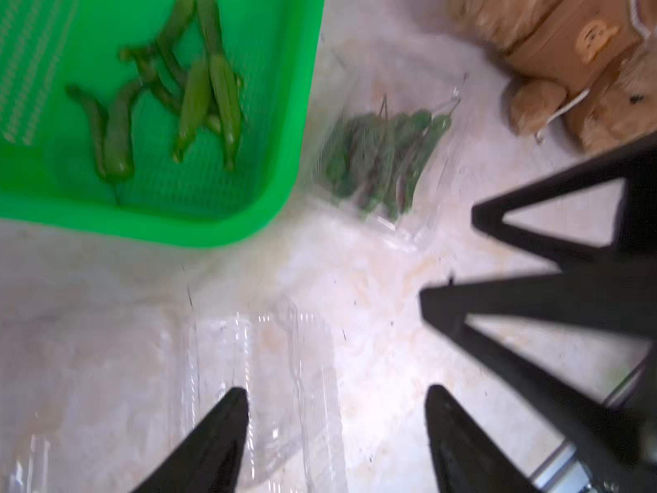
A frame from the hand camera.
Operator: Need depth of the spot at (591, 62) from the camera. [millimeters]
Robot: 304 mm
Operator: Quick one: how much further out is the spot at (294, 342) than the spot at (464, 339)? [millimeters]
Robot: 176 mm
Operator: What's the camera depth reading for the spot at (110, 366)? [millimeters]
Robot: 246 mm
Operator: Let me know the depth of the spot at (119, 347). [millimeters]
Robot: 249 mm
